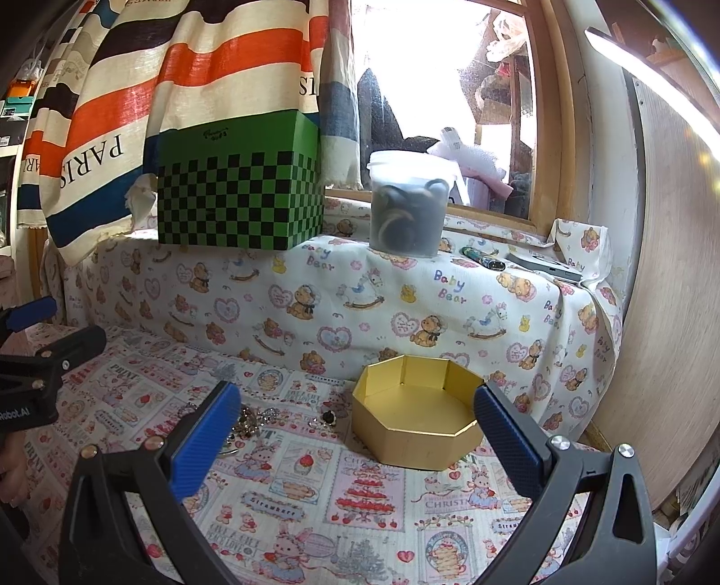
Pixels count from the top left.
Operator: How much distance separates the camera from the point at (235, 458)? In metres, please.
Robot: Depth: 0.176 metres.
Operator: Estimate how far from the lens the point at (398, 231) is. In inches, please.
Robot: It's about 10.5 inches away.
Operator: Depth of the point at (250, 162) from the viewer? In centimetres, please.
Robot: I'd estimate 21.5 centimetres.
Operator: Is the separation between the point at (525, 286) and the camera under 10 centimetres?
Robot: No
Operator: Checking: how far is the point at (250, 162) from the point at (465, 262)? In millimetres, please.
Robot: It comes to 237 millimetres.
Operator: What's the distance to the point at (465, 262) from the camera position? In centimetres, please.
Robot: About 27.5 centimetres from the camera.
